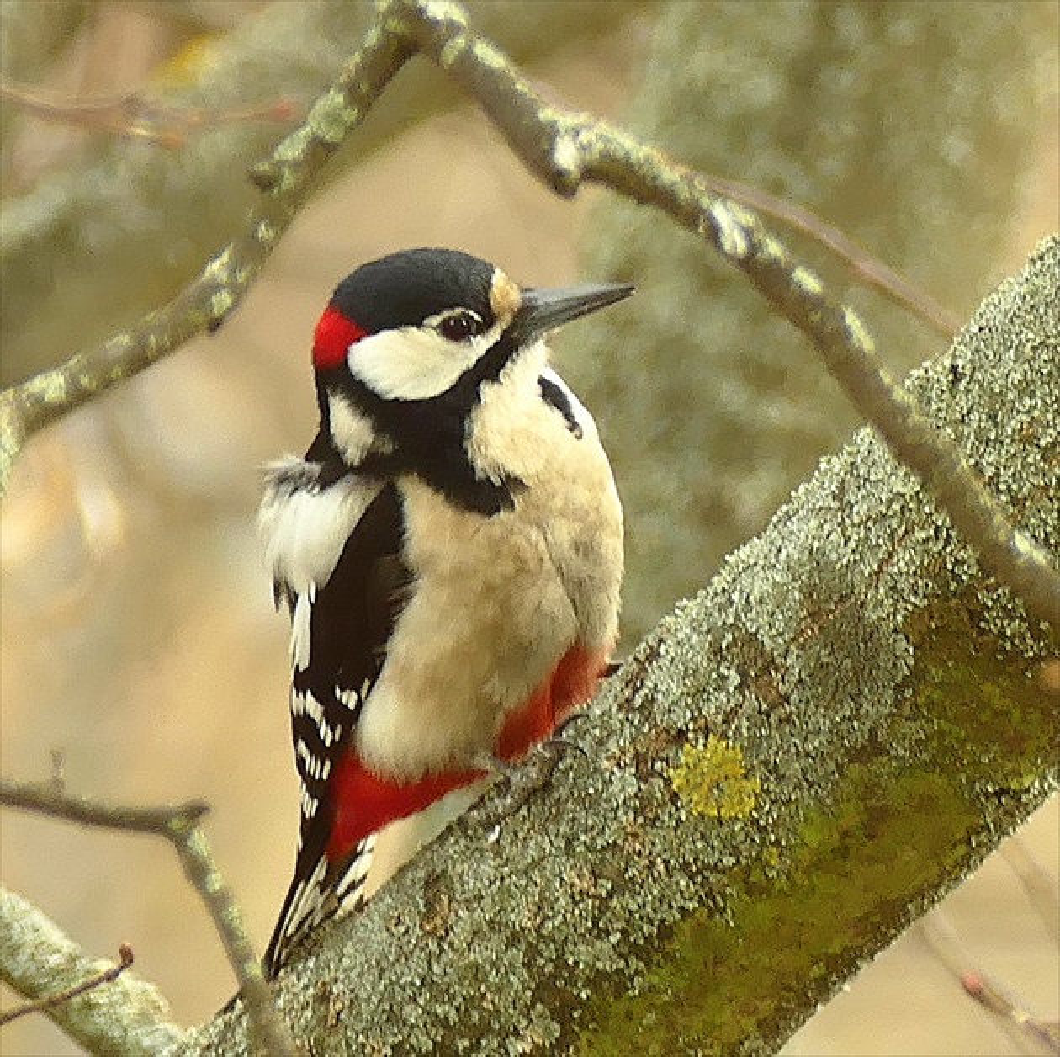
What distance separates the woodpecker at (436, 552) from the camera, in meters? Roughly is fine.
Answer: 0.55
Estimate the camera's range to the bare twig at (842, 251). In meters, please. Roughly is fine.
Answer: 0.54
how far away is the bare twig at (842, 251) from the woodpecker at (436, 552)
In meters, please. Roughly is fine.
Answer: 0.11
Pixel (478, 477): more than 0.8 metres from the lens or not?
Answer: nope
